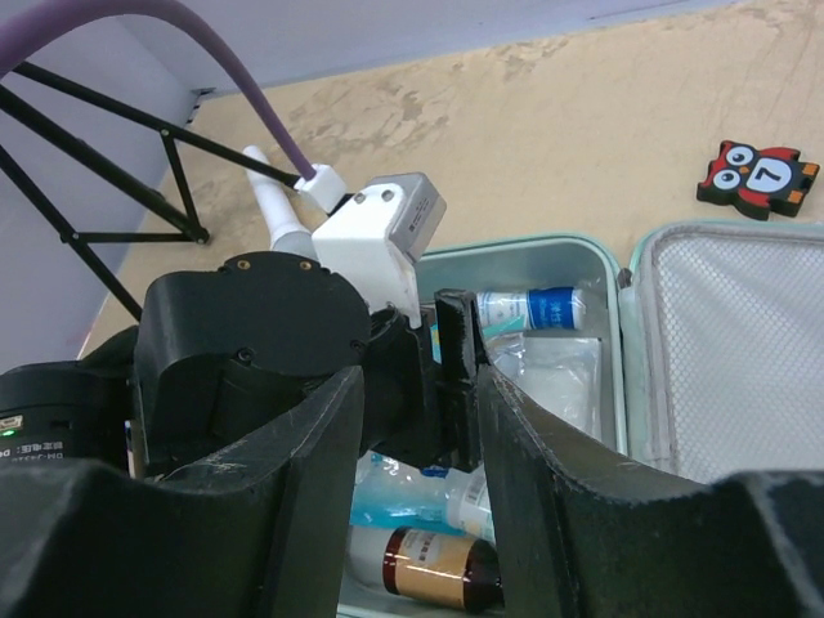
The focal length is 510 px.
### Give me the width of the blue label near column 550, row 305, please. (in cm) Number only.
3.1

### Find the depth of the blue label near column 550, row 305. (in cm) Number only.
37.7

